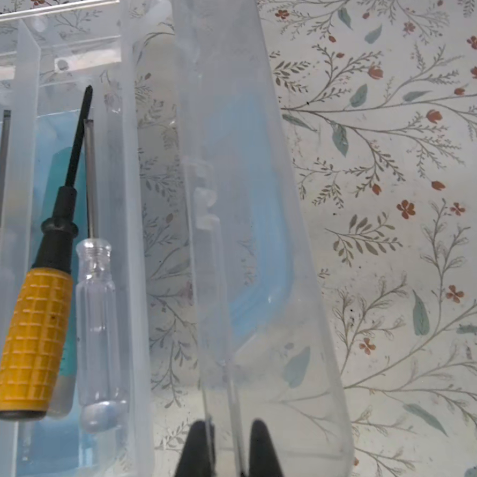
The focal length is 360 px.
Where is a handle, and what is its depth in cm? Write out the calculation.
Location: (32, 353)
Edges: (6, 339), (62, 351)
Span in pixels = √((62 − 6)² + (351 − 339)²) = 57 px
Physical span ≈ 2.0 cm
Depth = focal length × physical span / span in pixels = 360 × 2.0 / 57 = 12.6 cm
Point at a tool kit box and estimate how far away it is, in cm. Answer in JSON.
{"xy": [75, 45], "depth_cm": 21.7}
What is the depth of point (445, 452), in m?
0.267
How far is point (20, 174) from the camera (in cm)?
18.6
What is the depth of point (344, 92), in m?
0.380
